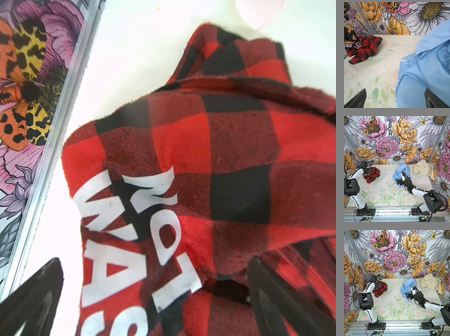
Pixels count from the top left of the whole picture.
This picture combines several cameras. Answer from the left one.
- what's the in-plane offset to the white letters located at <131, 232> from the tool tip's line
Use millimetres.
- 15 millimeters to the left, 1 millimeter up
- Along the gripper's pointing direction, would the white letters located at <131, 232> lie beyond a 40 millimeters advance?
- nope
